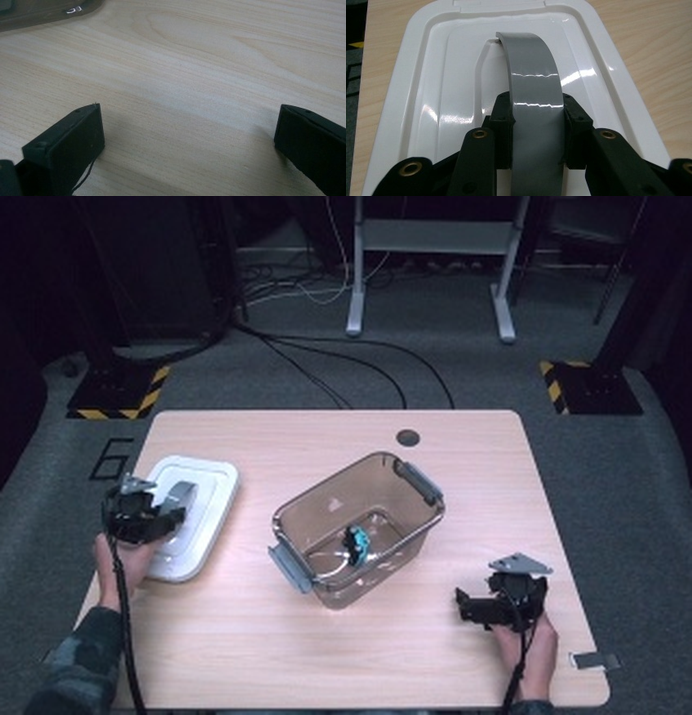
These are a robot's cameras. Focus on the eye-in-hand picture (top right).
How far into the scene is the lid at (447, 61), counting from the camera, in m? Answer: 0.180m
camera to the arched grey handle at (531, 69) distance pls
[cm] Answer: 9.3cm
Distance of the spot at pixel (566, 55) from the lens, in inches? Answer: 7.4in
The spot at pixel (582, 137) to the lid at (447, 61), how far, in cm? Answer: 15.4cm
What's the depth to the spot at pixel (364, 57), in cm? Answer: 17.9cm
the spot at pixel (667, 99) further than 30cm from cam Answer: no
